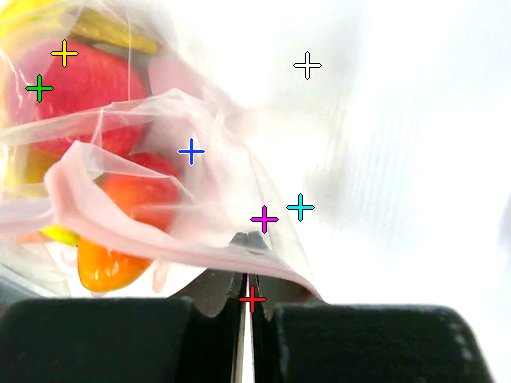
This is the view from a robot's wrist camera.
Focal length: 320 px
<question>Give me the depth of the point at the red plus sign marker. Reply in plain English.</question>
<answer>Maybe 7.8cm.</answer>
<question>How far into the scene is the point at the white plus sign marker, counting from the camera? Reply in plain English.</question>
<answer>About 18.5cm.</answer>
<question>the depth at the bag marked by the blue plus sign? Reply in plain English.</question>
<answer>Maybe 21.8cm.</answer>
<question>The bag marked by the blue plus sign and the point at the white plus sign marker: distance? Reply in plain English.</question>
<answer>9.3cm or so.</answer>
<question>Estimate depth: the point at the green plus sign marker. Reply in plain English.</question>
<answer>Estimated at 18.3cm.</answer>
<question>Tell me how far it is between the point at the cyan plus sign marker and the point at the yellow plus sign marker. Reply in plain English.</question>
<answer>That's roughly 17.0cm.</answer>
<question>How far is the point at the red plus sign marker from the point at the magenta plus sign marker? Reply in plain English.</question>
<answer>Straight line: 12.9cm.</answer>
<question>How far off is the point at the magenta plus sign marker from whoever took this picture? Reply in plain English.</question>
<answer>Approximately 20.7cm.</answer>
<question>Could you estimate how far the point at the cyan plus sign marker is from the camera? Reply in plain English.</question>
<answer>Roughly 20.5cm.</answer>
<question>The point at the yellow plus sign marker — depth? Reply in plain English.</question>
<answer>Around 18.7cm.</answer>
